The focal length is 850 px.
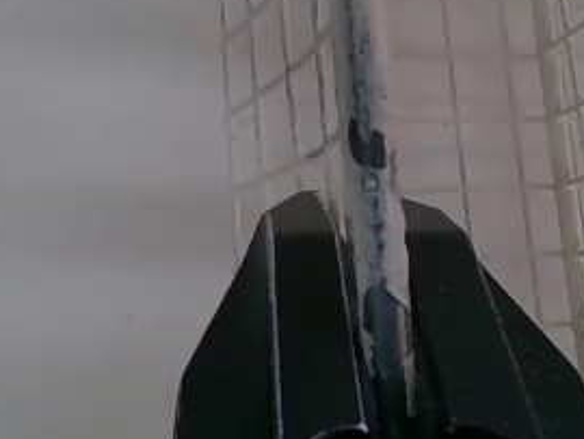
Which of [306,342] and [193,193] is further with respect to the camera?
[193,193]

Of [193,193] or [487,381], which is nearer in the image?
[487,381]

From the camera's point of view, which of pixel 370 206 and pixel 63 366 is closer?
pixel 370 206

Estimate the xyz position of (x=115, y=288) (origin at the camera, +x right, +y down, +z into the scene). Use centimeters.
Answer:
(-3.3, 1.3, 15.9)

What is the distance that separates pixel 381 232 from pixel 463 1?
0.438 ft

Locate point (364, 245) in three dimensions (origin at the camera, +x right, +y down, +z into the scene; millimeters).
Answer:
(6, 2, 71)

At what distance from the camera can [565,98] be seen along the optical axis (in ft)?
0.64

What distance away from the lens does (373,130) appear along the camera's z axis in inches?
2.81

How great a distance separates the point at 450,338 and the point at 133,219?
0.336 ft

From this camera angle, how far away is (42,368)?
6.02 inches

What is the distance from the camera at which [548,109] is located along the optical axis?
0.19m

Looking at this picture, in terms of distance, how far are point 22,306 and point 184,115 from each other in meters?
0.05

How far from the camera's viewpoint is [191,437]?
63mm

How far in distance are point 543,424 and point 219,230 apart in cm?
10.8

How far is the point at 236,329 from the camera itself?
0.07 m

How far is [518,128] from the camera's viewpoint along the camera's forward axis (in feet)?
0.62

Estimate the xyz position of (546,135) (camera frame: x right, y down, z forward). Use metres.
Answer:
(0.057, -0.019, 0.192)

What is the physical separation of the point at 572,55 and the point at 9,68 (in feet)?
0.41

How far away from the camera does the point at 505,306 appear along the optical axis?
0.07m

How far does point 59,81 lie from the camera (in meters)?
0.16

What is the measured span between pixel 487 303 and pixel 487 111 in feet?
0.40
